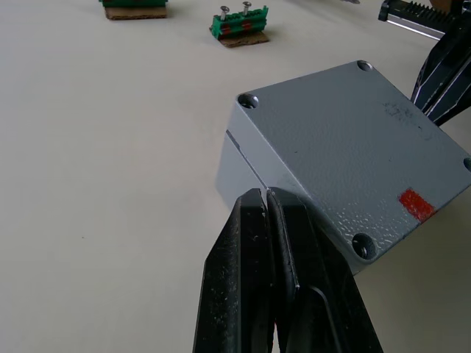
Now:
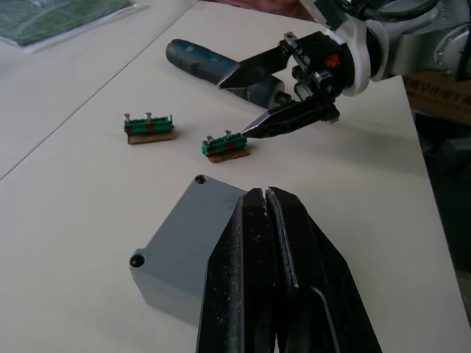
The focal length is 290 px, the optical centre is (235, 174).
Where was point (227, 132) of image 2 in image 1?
[245, 4]
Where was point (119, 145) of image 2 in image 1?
[93, 19]
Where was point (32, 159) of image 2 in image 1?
out of view
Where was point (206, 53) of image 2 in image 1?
out of view
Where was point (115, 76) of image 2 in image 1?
out of view
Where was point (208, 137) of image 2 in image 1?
[223, 9]
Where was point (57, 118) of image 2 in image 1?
out of view
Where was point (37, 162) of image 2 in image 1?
out of view
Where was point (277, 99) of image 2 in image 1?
out of view
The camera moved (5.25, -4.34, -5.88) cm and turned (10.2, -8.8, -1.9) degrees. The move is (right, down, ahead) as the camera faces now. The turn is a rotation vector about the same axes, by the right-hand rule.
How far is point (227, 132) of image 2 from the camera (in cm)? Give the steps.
Same point in image 1: (245, 4)
Lens distortion: small
Without the rotation = (245, 4) rotated by (-10.2, 8.8, 1.9) degrees = (292, 66)
Parallax in y = 66 - 132 = -66 px
Pixels from centre = 66 - 174 = -108 px
Depth = (focal length * move down - pixels from centre * move ahead) / parallax = (290 * (-4.34) - (-108) * (-5.88)) / (-66) = (-1258.6 - 635.04) / (-66) = -1893.64 / (-66) = 28.7 cm
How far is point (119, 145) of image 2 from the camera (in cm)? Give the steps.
Same point in image 1: (93, 19)
Lens distortion: small
Without the rotation = (93, 19) rotated by (-10.2, 8.8, 1.9) degrees = (156, 83)
Parallax in y = 83 - 145 = -62 px
Pixels from centre = 83 - 174 = -91 px
Depth = (focal length * move down - pixels from centre * move ahead) / parallax = (290 * (-4.34) - (-91) * (-5.88)) / (-62) = (-1258.6 - 535.08) / (-62) = -1793.68 / (-62) = 28.9 cm
